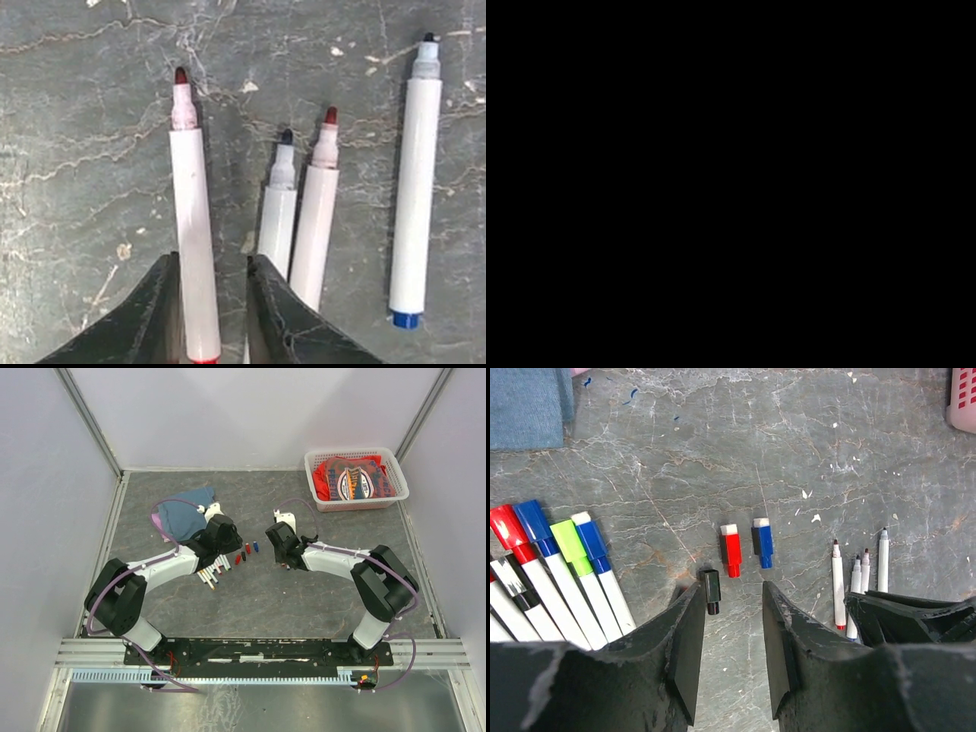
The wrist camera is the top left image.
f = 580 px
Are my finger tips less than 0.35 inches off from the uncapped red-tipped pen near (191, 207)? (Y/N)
N
